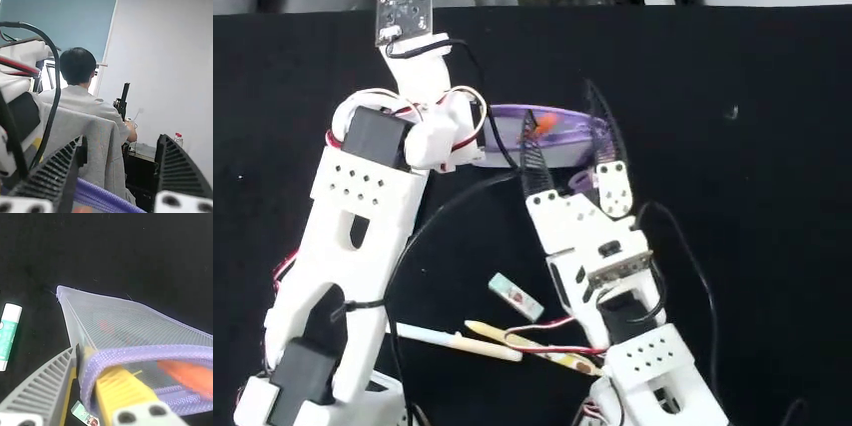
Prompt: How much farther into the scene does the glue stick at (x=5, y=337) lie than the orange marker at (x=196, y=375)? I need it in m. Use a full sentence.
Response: The extra depth of the glue stick at (x=5, y=337) over the orange marker at (x=196, y=375) is 0.11 m.

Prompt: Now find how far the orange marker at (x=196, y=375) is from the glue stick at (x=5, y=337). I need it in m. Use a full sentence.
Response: Going straight from the glue stick at (x=5, y=337) to the orange marker at (x=196, y=375) covers 0.21 m.

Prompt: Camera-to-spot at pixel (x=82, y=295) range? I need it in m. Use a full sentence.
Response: The scene depth at the spot at pixel (x=82, y=295) is 0.26 m.

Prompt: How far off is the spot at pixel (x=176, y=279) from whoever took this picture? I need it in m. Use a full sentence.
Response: Relative to the camera, the spot at pixel (x=176, y=279) sits at a depth of 0.33 m.

